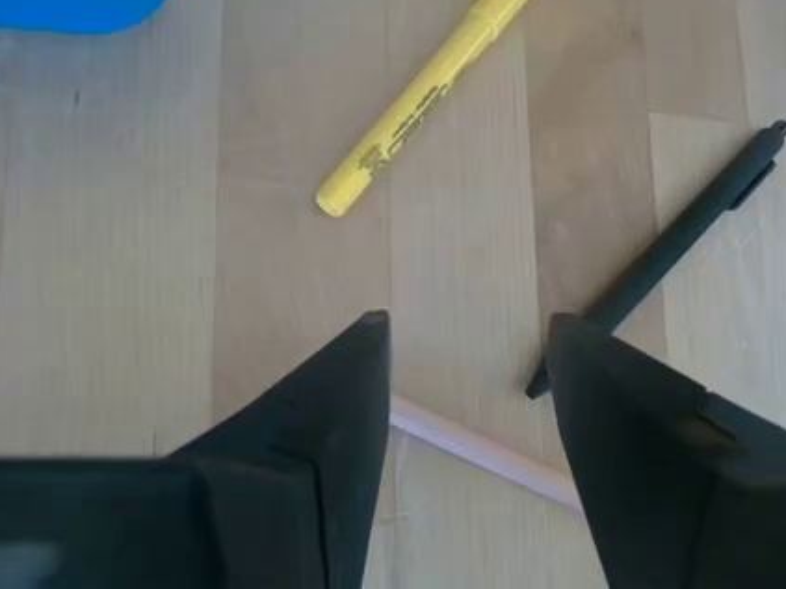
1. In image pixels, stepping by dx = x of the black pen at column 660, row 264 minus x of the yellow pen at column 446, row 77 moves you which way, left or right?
right
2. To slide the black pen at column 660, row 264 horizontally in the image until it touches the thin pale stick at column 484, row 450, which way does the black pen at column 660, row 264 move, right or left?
left
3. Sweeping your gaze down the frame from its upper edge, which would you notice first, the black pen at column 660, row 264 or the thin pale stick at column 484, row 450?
the black pen
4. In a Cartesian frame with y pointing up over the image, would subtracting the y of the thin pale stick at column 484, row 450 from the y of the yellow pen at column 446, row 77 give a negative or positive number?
positive
